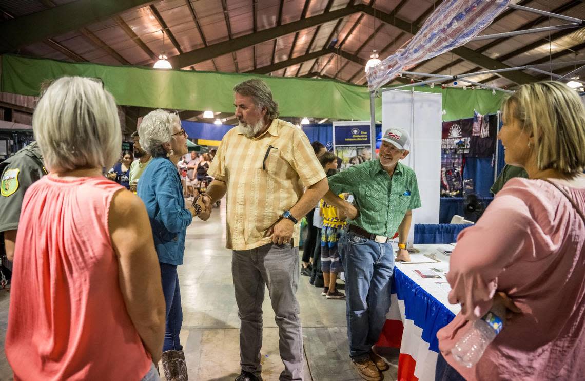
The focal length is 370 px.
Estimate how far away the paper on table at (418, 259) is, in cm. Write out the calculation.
Endpoints: (400, 262), (440, 261)
Real size ≈ 31.1 cm
Apparent size = √((440 - 400)² + (262 - 261)²) = 40 px
Depth = focal length · real size / apparent size = 370 · 31.1 / 40 = 287.7 cm
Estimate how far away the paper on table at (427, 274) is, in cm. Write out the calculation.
Endpoints: (414, 270), (441, 277)
Real size ≈ 19.7 cm
Apparent size = √((441 - 414)² + (277 - 270)²) = 28 px
Depth = focal length · real size / apparent size = 370 · 19.7 / 28 = 260.3 cm
